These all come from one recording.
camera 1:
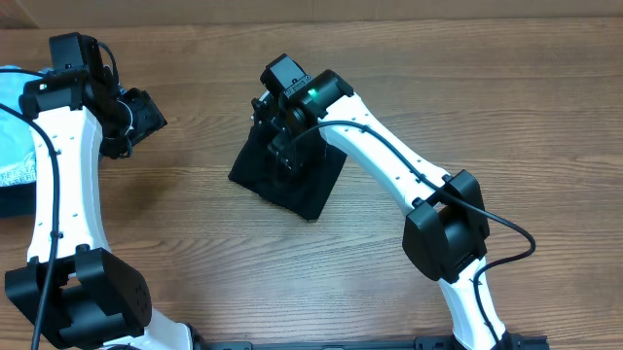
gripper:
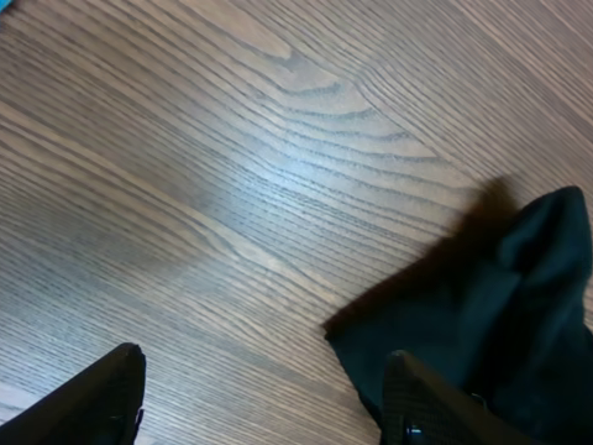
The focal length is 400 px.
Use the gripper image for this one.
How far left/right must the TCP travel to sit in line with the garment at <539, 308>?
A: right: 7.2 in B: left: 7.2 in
A

